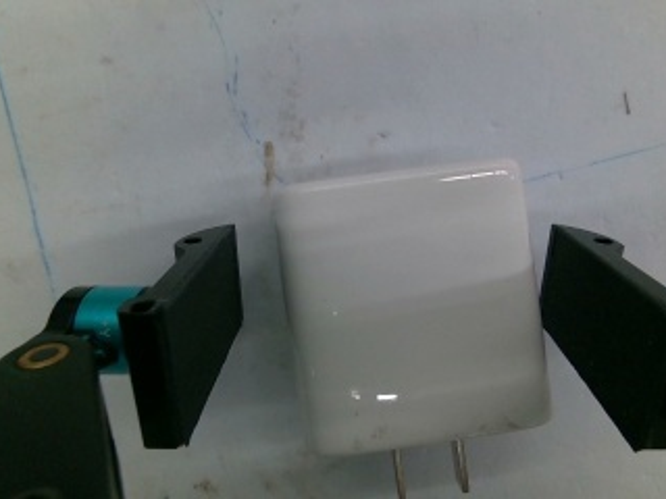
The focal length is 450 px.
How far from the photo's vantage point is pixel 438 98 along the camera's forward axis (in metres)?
0.105

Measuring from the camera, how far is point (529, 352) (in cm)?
7.9

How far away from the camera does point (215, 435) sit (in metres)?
0.106

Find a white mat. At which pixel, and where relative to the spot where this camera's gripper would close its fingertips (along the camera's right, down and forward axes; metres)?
[117, 102], offset (-0.064, -0.042, -0.007)

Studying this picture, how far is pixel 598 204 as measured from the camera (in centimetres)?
10.4

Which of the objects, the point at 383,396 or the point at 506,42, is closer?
the point at 383,396

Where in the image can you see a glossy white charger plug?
(411,312)

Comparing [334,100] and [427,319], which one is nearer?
[427,319]

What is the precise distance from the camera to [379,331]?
0.259ft

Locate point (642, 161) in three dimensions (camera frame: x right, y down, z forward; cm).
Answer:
(7.4, -2.1, 10.4)

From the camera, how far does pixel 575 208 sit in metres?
0.105

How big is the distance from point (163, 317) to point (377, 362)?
37 mm

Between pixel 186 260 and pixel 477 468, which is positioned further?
pixel 477 468

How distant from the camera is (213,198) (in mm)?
106

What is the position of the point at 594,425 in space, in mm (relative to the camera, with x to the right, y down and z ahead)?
(62, 42, 104)

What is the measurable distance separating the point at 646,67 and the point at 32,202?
0.487 ft

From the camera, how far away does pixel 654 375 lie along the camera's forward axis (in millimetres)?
63
